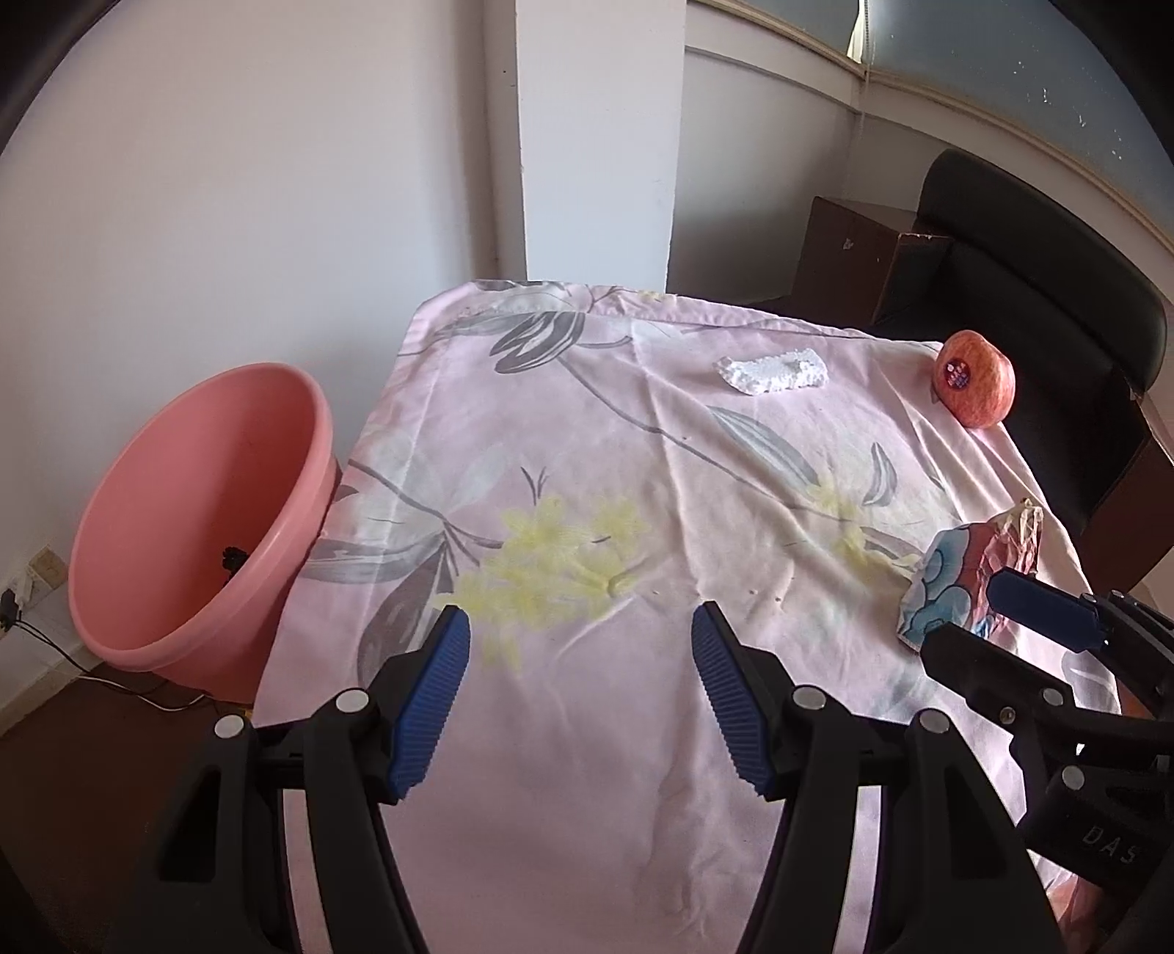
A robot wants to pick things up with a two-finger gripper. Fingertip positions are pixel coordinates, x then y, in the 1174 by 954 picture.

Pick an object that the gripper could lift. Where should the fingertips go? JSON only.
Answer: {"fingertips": [[739, 354], [817, 407]]}

